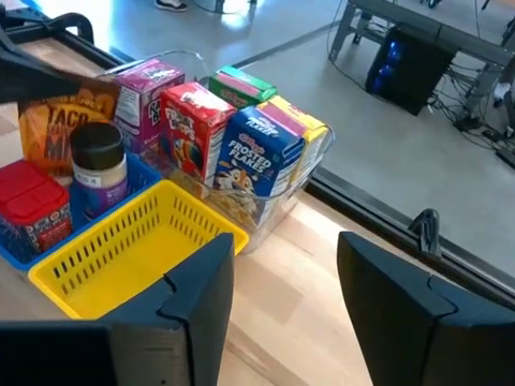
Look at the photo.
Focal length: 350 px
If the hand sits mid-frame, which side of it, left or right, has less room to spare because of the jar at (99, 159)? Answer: left
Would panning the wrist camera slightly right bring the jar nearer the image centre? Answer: no
